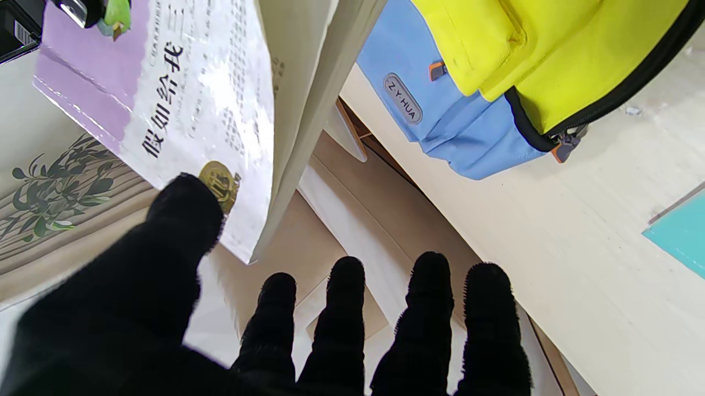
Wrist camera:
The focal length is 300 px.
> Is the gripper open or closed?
The gripper is open, with its black thumb spread apart from the other fingers.
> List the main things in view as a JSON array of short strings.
["black gripper fingers", "book with a white and purple cover", "blue and yellow bag", "pale tabletop", "turquoise flat object", "curtain with a leaf pattern"]
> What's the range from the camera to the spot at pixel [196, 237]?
Roughly 7 cm.
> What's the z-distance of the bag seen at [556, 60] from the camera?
That's 19 cm.
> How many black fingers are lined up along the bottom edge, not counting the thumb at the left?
There are four black fingers.
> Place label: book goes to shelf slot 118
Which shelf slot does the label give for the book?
Slot 118
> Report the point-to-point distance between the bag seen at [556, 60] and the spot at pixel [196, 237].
It's about 24 cm.
